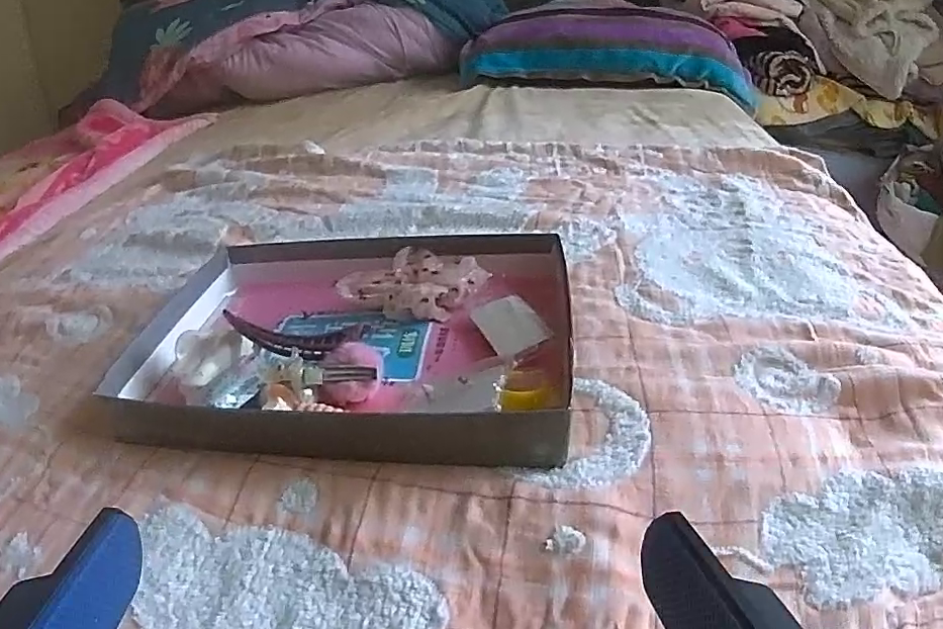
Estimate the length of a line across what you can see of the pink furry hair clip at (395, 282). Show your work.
Physical size ≈ 10.7 cm
Edge pixels: (340, 280), (480, 286)
Size in pixels = sqrt((480 - 340)^2 + (286 - 280)^2) = 140 px
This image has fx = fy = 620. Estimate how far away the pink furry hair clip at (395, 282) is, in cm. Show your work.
Depth = focal length * physical size / size in pixels = 620 * 10.7 / 140 = 47.4 cm
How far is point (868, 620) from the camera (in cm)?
20.7
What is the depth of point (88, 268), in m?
0.664
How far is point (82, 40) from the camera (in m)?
2.392
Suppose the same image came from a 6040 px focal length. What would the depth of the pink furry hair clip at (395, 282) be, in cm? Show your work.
Depth = focal length * physical size / size in pixels = 6040 * 10.7 / 140 = 461.6 cm
